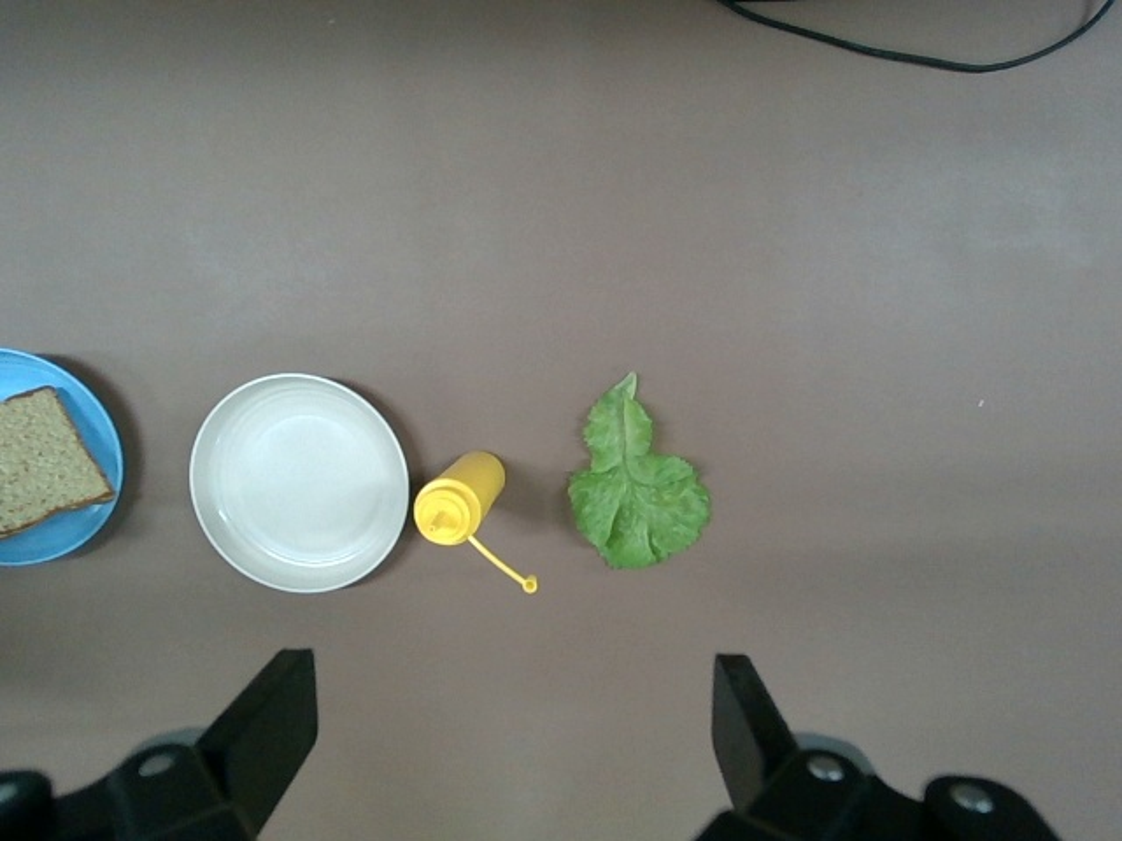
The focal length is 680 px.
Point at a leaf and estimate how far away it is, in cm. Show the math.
Pixel: (640, 500)
Edges: (587, 421), (670, 553)
Apparent size = sqrt((670 - 587)**2 + (553 - 421)**2) = 156 px
Real size ~ 13.7 cm
Distance = focal length * real size / apparent size = 680 * 13.7 / 156 = 59.7 cm
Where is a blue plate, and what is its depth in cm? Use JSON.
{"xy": [25, 372], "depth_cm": 60.4}
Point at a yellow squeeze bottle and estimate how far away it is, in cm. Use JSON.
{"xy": [453, 503], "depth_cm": 46.1}
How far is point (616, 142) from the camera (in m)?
0.571
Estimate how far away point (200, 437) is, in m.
0.597
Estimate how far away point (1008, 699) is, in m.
0.615
